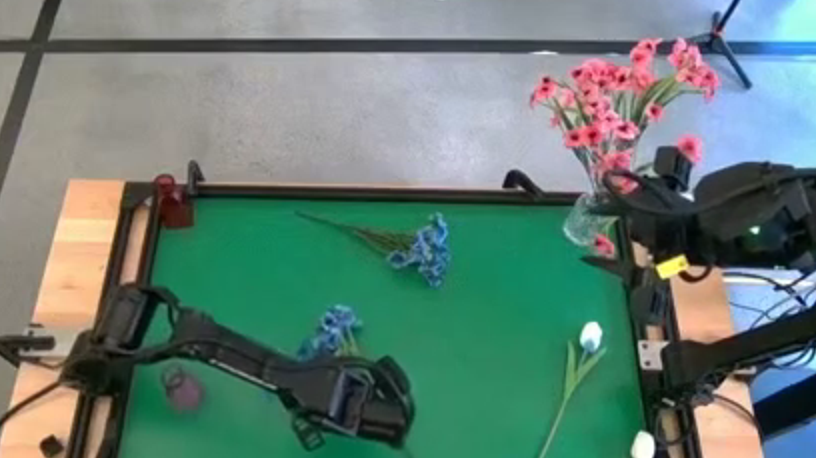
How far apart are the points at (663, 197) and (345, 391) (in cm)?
42.0
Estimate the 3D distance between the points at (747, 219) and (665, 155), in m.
0.16
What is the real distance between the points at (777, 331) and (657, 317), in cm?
29.9
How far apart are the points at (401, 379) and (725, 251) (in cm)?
47.4
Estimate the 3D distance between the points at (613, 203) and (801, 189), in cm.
20.8
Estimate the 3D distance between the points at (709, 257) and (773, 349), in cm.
30.1
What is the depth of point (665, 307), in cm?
63.5
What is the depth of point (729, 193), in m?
0.52
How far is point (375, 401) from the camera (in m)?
0.83
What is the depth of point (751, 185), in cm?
51.3
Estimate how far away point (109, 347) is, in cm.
70.0
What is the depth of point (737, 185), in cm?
52.0
